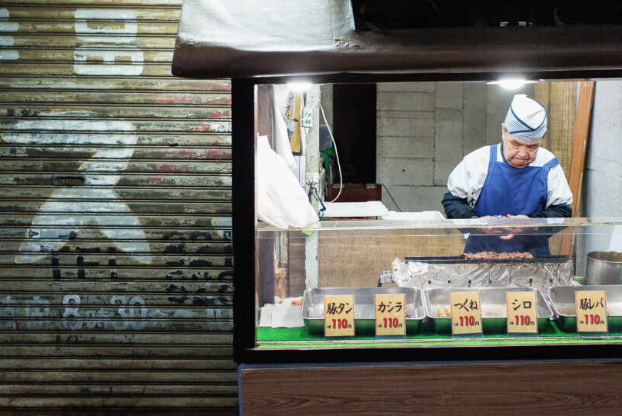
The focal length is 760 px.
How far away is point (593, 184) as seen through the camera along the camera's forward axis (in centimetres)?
840

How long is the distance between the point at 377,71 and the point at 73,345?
3.40m

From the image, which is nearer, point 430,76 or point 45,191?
point 430,76

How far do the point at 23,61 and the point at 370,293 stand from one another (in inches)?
121

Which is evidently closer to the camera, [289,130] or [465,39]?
[465,39]

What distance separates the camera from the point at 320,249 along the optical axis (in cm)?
369

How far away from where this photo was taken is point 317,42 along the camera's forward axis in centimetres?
314

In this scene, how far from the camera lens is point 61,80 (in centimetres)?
529

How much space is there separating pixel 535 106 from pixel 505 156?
0.48 metres

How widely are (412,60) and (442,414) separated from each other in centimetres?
155

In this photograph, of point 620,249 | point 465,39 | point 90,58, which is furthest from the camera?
point 90,58

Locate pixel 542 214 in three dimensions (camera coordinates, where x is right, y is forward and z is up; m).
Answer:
(1.71, 5.49, -0.04)

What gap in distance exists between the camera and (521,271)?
3864mm

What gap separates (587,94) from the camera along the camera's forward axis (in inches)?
330

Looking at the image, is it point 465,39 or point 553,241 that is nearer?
point 465,39

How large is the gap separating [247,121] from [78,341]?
112 inches

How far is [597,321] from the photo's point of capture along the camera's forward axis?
3.34 metres

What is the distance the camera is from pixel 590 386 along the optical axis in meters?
3.26

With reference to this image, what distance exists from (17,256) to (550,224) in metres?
3.64

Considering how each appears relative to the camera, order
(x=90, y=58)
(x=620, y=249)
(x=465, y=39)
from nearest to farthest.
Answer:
(x=465, y=39), (x=620, y=249), (x=90, y=58)

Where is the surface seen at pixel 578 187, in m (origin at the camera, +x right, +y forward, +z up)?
(3.11, 8.63, 0.24)

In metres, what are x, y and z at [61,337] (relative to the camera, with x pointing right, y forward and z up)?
(-1.77, 5.44, -0.93)

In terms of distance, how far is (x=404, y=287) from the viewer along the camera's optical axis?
381cm
